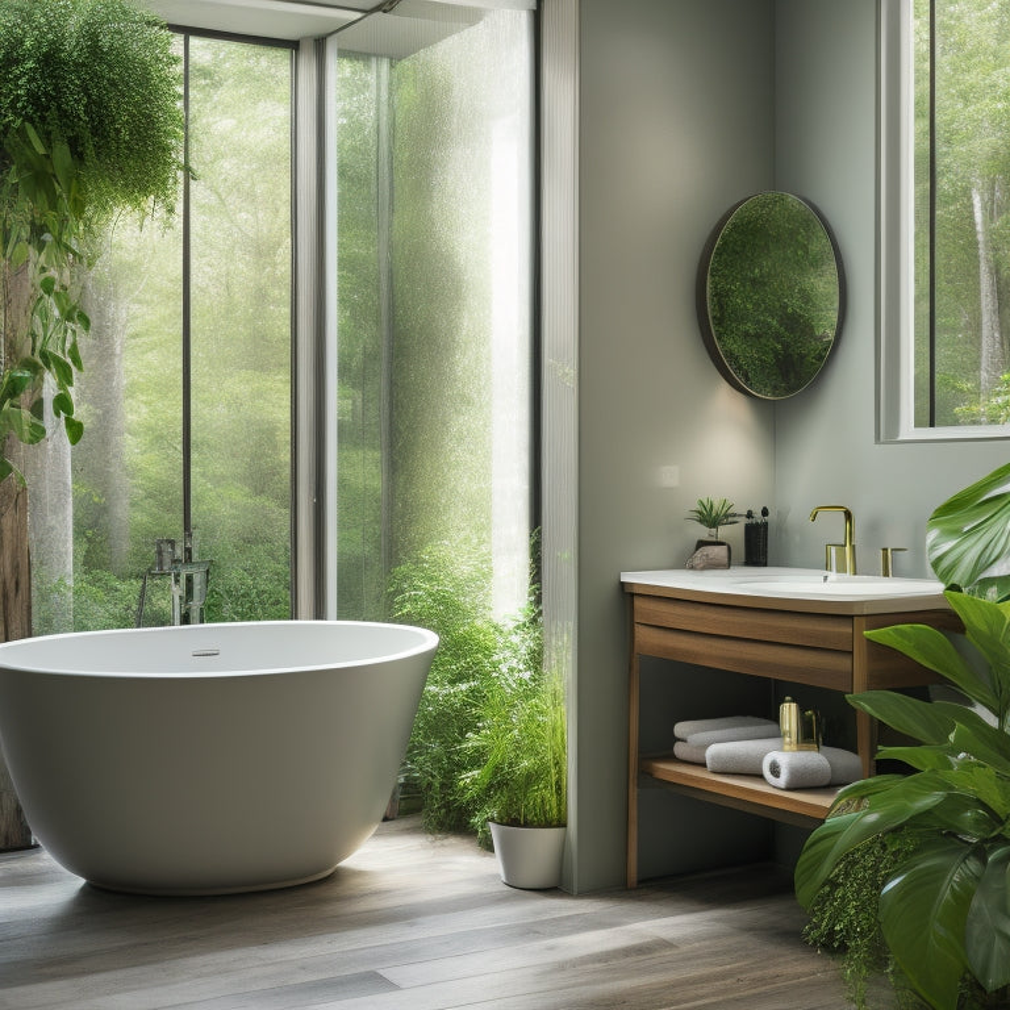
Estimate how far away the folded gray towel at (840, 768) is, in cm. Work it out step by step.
Edge pixels: (821, 747), (861, 779)
Real size ≈ 12.1 cm
Size in pixels = √((861 - 821)² + (779 - 747)²) = 51 px
Focal length ≈ 1320 px
Depth = focal length × real size / size in pixels = 1320 × 12.1 / 51 = 313.2 cm
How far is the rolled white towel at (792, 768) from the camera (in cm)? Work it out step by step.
Edge pixels: (761, 770), (831, 770)
Real size ≈ 16.5 cm
Size in pixels = 831 - 761 = 70 px
Depth = focal length × real size / size in pixels = 1320 × 16.5 / 70 = 311.1 cm
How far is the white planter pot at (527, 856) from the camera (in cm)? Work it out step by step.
Edge pixels: (493, 850), (564, 850)
Real size ≈ 19.3 cm
Size in pixels = 564 - 493 = 71 px
Depth = focal length × real size / size in pixels = 1320 × 19.3 / 71 = 358.8 cm
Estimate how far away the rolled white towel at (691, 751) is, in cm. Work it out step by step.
Edge pixels: (672, 749), (705, 756)
Real size ≈ 8.7 cm
Size in pixels = √((705 - 672)² + (756 - 749)²) = 34 px
Depth = focal length × real size / size in pixels = 1320 × 8.7 / 34 = 337.8 cm
